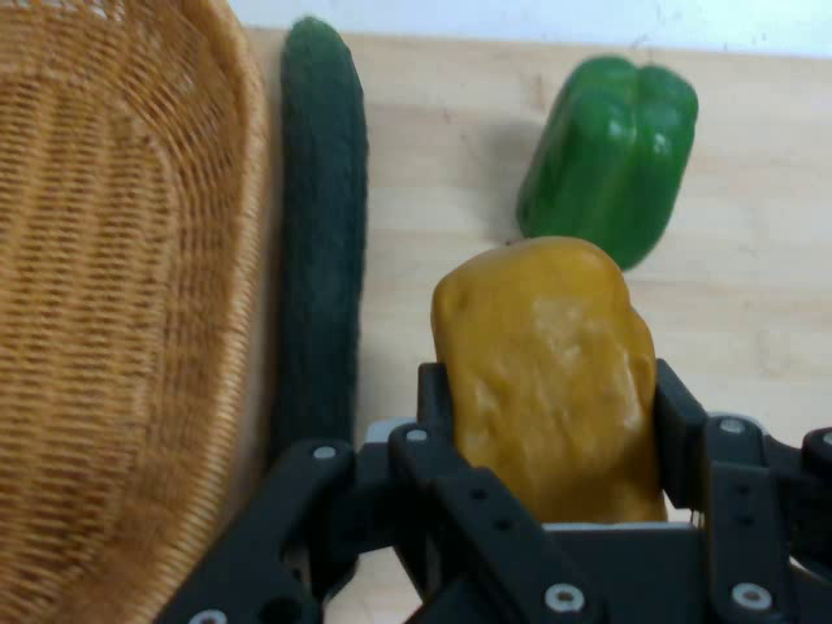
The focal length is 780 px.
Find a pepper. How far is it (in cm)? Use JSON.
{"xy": [610, 157], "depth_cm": 30.7}
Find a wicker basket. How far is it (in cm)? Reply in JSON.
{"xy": [117, 286], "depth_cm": 34.3}
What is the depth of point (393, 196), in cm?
38.2
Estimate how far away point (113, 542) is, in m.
0.301
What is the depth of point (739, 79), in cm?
43.5
